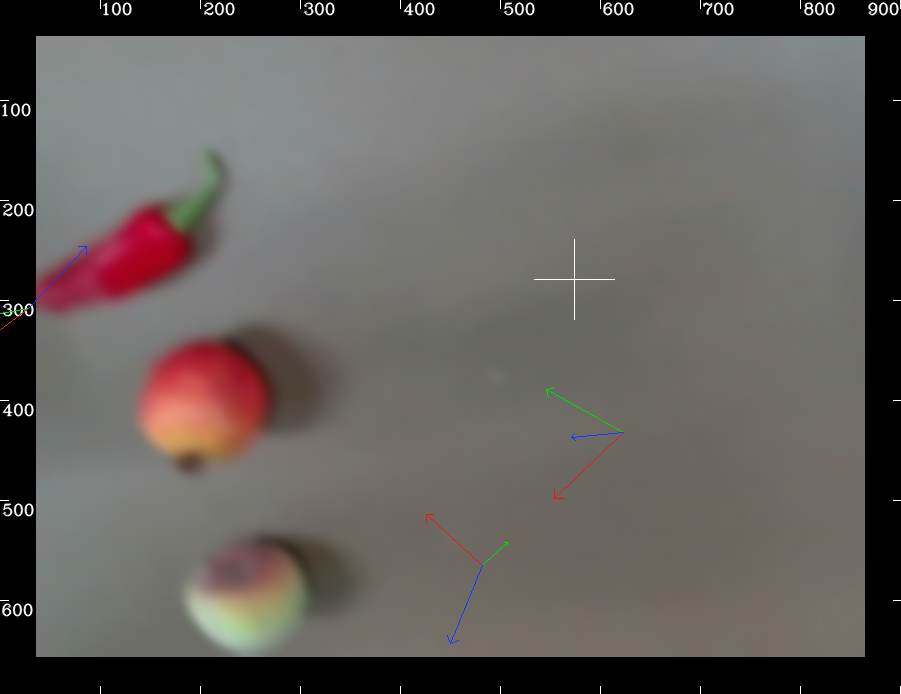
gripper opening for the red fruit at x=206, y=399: 7.8cm
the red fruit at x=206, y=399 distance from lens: 54.6cm
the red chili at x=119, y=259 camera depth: 55.3cm
